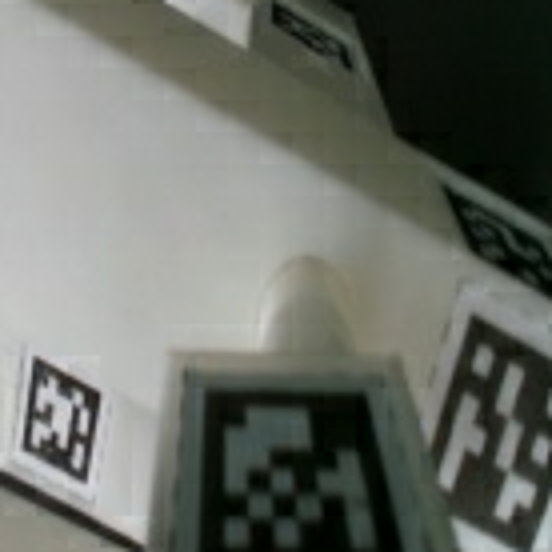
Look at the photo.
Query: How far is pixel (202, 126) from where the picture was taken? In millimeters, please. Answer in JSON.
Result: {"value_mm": 91}
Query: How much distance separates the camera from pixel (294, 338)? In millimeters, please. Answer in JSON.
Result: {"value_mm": 86}
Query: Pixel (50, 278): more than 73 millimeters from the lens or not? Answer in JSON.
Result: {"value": true}
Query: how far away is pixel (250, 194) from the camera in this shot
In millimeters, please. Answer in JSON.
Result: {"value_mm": 93}
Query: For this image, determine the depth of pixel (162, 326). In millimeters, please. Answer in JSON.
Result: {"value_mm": 97}
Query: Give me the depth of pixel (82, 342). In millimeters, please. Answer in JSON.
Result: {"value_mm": 98}
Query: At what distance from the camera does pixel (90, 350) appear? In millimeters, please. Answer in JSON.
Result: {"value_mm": 98}
